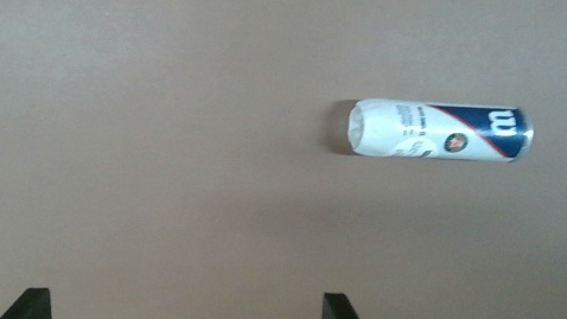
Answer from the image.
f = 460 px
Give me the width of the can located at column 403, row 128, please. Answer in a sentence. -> A gripper closing on the can located at column 403, row 128 needs an opening of about 70 mm.
